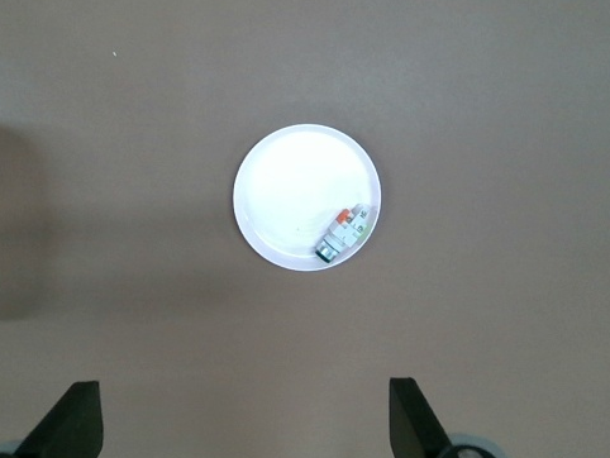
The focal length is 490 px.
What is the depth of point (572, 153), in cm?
62.4
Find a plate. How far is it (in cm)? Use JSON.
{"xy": [306, 173], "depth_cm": 62.1}
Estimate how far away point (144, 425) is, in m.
0.668
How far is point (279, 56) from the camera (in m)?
0.605
